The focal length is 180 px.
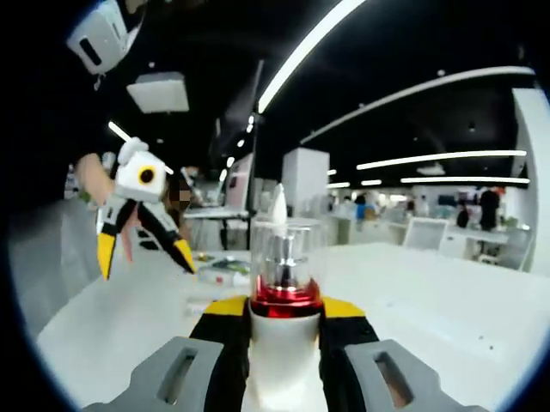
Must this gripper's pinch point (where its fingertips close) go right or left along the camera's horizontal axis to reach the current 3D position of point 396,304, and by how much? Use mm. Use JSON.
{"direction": "right", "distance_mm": 201}

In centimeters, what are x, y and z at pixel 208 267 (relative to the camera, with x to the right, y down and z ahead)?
(-19.7, 13.4, 41.7)

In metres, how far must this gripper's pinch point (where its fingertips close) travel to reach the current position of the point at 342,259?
0.514

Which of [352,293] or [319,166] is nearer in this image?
[352,293]

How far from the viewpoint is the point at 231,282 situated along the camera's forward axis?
0.350 metres

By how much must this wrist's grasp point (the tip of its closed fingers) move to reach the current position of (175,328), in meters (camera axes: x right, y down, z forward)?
(-0.164, 0.102, 0.053)

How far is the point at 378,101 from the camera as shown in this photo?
7.447 feet

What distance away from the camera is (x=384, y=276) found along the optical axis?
16.72 inches

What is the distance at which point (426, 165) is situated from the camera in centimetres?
396.9

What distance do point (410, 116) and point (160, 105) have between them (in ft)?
14.736

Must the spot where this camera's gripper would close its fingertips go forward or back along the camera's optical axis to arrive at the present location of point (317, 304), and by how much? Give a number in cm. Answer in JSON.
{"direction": "back", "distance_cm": 4.3}

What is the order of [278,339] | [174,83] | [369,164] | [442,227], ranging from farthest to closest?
1. [369,164]
2. [174,83]
3. [442,227]
4. [278,339]

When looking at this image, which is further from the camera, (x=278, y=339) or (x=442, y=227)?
(x=442, y=227)

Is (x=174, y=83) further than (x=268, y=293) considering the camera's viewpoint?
Yes

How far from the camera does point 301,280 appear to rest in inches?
3.26

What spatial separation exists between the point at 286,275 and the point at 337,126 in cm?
439.1

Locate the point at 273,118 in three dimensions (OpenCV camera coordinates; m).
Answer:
(-0.285, -2.146, 3.647)

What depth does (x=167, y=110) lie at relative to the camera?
2258 millimetres

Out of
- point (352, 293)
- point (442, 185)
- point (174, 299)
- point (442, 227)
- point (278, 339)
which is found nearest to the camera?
point (278, 339)

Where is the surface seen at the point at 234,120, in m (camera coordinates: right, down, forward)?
(-0.248, -0.446, 0.758)

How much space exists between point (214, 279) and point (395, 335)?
0.357m

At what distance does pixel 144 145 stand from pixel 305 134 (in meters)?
4.671

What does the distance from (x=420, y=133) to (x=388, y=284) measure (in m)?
4.303

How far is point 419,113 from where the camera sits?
2334mm

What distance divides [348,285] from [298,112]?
3.739 m

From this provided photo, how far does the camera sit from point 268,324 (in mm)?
79

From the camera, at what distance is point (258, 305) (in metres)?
0.083
